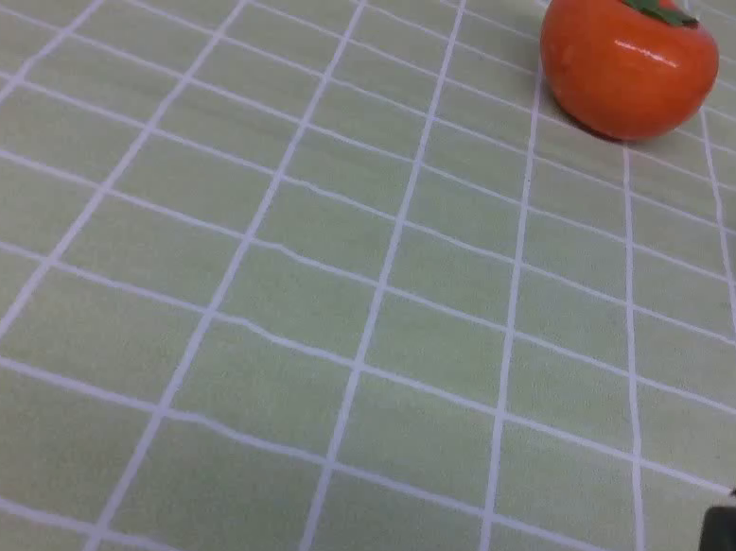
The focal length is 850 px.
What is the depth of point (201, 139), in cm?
30.7
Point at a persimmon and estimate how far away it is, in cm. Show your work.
Pixel: (625, 67)
Edge pixels: (543, 70), (718, 70)
Apparent size = 718 - 543 = 175 px
Physical size ≈ 7.8 cm
Depth = focal length × physical size / apparent size = 850 × 7.8 / 175 = 37.9 cm
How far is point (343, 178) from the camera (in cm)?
32.0
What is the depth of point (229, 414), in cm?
23.2
